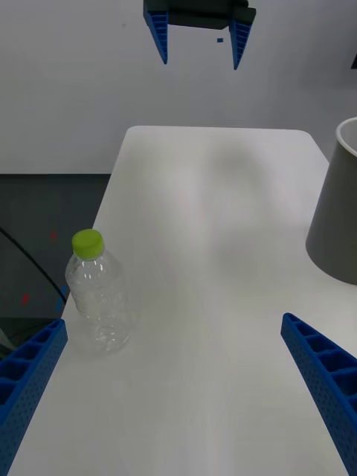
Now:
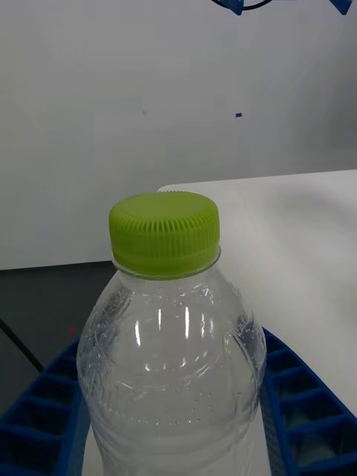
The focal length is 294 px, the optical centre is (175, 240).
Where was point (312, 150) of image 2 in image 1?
[286, 86]
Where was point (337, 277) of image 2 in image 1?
[224, 228]
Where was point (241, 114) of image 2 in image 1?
[222, 40]
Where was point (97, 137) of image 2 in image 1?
[75, 48]
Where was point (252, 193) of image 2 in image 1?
[201, 145]
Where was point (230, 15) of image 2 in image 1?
out of view
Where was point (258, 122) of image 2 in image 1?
hidden
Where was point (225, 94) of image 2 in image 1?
hidden
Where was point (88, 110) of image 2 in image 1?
[65, 14]
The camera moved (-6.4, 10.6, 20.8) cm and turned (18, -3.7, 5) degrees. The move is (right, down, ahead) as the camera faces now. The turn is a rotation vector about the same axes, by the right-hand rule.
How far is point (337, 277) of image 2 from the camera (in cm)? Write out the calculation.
Same point in image 1: (224, 228)
Lens distortion: small
Without the rotation = (224, 228) rotated by (-18, 3.7, -5) degrees = (249, 317)
Disparity in x = 249 - 337 = -88 px
Pixels from centre = 249 - 175 = 74 px
Depth = (focal length · move right - pixels from centre · move ahead) / disparity = (294 · (-6.4) - 74 · 20.8) / (-88) = (-1881.6 - 1539.2) / (-88) = -3420.8 / (-88) = 38.9 cm
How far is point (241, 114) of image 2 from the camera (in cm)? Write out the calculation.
Same point in image 1: (222, 40)
Lens distortion: too large to triangulate
Depth ≈ 150.9 cm
